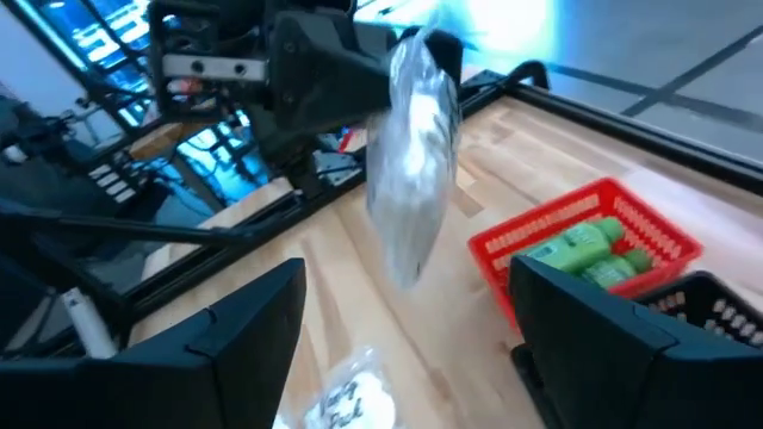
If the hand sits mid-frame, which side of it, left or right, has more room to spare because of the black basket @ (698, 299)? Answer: left
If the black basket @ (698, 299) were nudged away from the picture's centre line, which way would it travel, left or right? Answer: right
